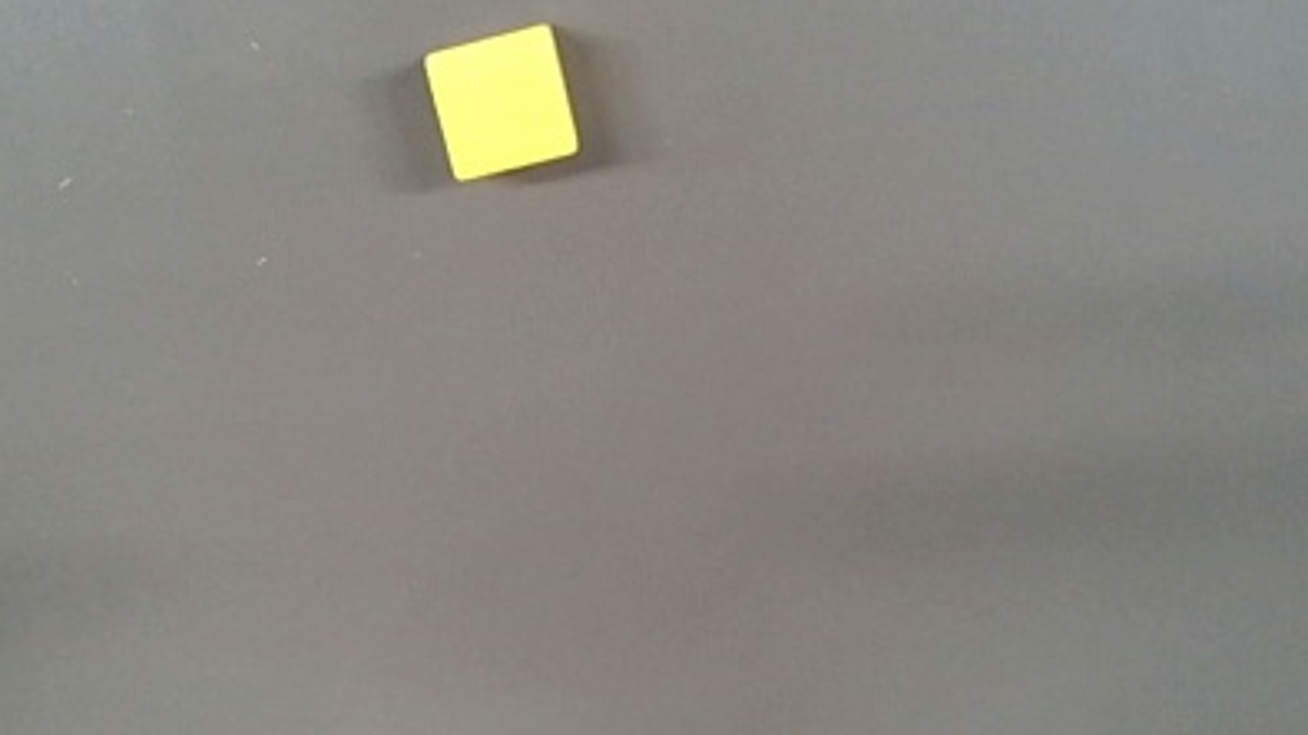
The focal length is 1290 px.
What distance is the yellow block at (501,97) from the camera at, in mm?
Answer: About 491 mm.
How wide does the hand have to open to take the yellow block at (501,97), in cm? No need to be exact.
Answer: Approximately 5 cm.
